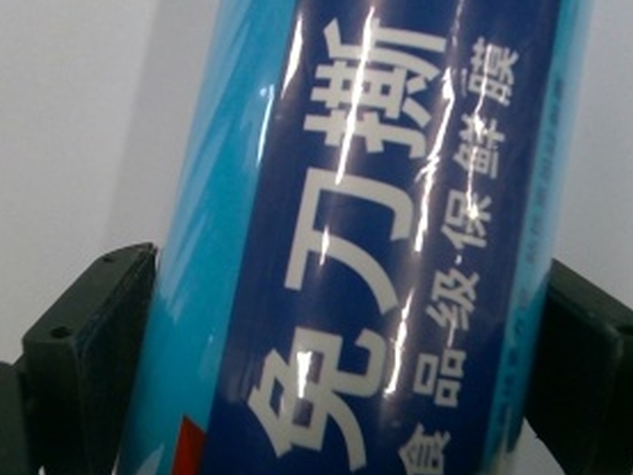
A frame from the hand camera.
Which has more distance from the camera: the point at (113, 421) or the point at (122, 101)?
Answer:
The point at (122, 101).
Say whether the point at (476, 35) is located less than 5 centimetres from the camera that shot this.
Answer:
No.
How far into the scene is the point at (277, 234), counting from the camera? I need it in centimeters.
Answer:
6.2 centimetres.
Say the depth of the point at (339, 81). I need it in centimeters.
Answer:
6.3 centimetres.
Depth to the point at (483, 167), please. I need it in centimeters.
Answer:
6.4 centimetres.
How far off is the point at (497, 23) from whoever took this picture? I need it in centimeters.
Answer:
6.4 centimetres.
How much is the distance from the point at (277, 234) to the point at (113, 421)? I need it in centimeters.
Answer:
4.1 centimetres.
